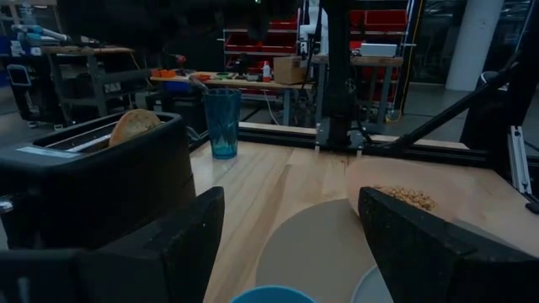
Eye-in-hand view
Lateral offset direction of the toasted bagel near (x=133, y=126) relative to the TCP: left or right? Left.
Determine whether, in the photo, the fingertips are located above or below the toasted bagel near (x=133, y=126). Below.
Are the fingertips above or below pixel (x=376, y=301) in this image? Above.
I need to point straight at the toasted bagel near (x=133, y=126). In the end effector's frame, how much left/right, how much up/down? Left by 19.3 cm; down by 3.3 cm.
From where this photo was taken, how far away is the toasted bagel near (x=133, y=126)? ~35.8 cm.
